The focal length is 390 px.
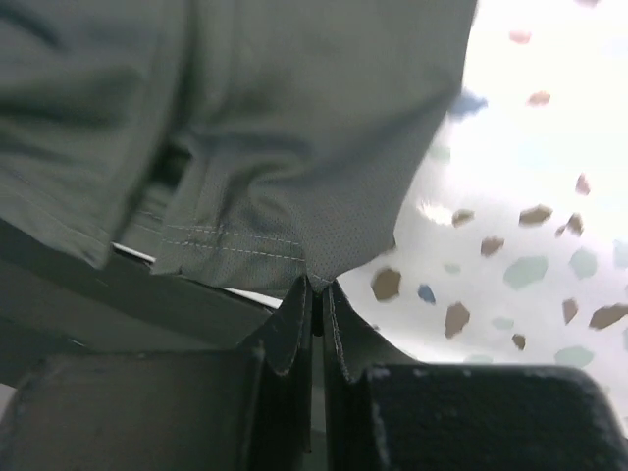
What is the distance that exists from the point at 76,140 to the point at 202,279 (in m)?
0.09

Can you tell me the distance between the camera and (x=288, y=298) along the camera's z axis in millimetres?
118

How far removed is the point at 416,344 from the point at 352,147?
0.362ft

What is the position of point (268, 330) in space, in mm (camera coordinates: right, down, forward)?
(-13, 21, 93)

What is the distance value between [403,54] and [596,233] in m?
0.12

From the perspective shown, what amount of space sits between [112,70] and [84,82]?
1.3 cm

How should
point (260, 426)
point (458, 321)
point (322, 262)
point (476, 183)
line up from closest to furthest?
point (260, 426)
point (322, 262)
point (476, 183)
point (458, 321)

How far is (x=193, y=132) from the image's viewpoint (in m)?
0.17

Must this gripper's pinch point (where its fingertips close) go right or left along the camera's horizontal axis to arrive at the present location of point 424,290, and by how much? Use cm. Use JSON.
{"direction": "right", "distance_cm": 5.3}

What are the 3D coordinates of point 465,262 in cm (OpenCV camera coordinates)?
(6.9, 1.0, 18.6)

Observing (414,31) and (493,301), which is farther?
(493,301)

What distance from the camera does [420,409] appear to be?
31 millimetres

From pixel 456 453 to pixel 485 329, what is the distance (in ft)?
0.61

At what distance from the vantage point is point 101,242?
7.39 inches

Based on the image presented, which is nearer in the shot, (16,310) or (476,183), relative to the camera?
(476,183)

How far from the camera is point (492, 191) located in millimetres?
173

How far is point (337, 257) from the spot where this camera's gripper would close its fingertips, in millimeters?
14

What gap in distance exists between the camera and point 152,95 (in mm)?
162

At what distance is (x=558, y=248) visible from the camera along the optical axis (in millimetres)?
180

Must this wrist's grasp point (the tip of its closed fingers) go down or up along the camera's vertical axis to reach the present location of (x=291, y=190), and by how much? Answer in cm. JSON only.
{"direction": "up", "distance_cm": 3.9}

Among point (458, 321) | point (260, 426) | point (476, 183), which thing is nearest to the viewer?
point (260, 426)

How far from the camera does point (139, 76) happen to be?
0.16 meters

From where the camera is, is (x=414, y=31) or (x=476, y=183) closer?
(x=414, y=31)

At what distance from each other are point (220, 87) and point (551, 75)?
0.445 feet

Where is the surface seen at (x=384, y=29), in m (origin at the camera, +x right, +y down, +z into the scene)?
(0.024, -0.082, 0.149)

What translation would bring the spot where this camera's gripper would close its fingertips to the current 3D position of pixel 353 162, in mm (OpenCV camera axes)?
(14, -50, 8)

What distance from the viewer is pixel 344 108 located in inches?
6.18
